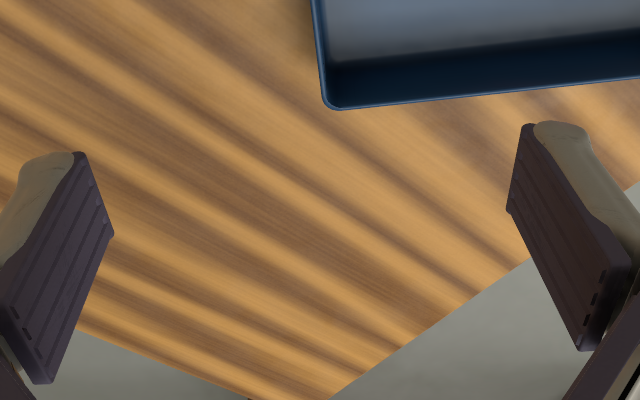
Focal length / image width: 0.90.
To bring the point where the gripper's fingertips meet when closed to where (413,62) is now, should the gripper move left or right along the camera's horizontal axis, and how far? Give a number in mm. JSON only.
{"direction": "right", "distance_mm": 60}

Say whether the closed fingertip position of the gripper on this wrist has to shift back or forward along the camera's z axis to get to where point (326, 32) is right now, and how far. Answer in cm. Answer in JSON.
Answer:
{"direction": "forward", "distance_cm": 20.7}

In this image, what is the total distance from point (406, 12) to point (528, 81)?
80 mm

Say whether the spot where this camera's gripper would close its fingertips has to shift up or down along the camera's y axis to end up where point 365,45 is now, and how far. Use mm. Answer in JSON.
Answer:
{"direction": "up", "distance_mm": 88}

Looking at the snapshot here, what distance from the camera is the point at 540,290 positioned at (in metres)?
1.527

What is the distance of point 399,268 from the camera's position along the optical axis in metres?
0.478

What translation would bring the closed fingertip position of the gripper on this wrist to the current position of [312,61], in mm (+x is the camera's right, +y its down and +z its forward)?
(-1, -81, 223)

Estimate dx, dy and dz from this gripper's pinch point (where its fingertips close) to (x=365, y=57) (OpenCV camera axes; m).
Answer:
(0.031, -0.082, 0.219)

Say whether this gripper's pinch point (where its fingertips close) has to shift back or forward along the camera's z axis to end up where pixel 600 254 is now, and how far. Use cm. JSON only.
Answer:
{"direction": "back", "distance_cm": 3.9}

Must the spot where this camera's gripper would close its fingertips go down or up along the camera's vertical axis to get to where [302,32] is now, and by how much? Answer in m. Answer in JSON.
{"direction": "up", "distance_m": 0.095}

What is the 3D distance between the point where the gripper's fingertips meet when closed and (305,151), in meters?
0.267

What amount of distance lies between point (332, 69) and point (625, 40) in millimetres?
175

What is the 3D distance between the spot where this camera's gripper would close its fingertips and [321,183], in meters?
0.284

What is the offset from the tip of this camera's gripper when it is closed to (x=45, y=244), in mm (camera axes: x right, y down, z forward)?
(-48, 13, -28)

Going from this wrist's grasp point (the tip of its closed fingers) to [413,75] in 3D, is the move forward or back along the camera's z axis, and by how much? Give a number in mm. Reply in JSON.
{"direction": "forward", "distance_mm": 205}

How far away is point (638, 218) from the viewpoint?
0.103m

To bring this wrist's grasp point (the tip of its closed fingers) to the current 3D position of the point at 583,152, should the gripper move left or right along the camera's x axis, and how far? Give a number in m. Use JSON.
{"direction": "right", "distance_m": 0.057}

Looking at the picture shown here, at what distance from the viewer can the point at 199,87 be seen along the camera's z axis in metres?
0.368

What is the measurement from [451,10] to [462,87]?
49 mm

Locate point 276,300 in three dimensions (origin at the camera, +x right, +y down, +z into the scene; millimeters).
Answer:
(-37, 86, 500)
